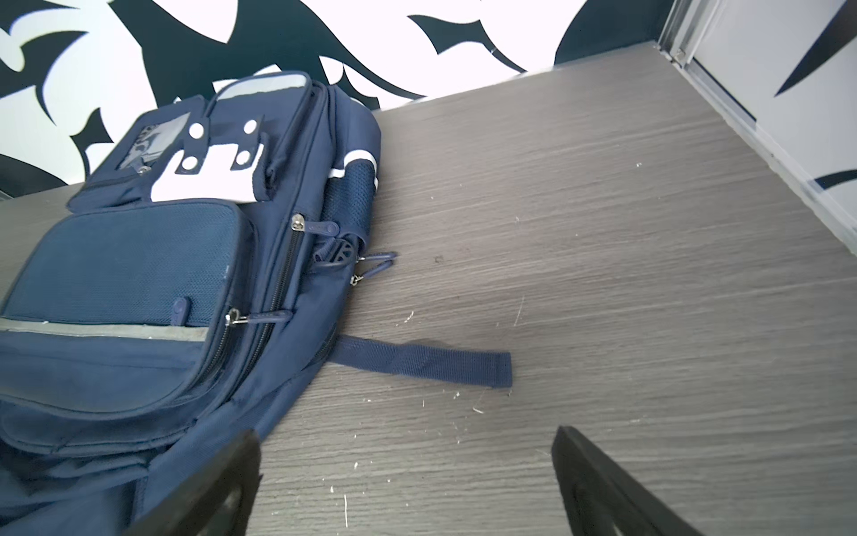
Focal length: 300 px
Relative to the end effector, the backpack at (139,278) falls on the left.
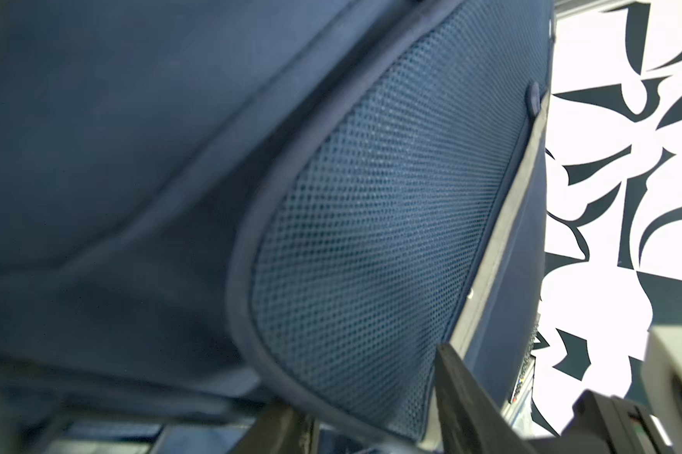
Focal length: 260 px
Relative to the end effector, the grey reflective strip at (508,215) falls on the right.
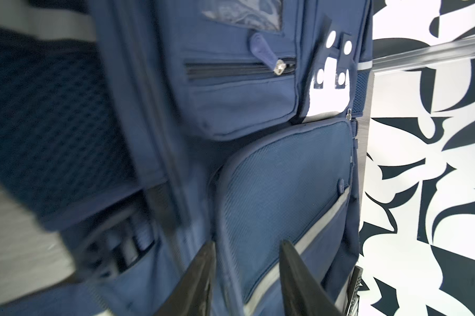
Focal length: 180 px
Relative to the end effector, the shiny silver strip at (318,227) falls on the right.
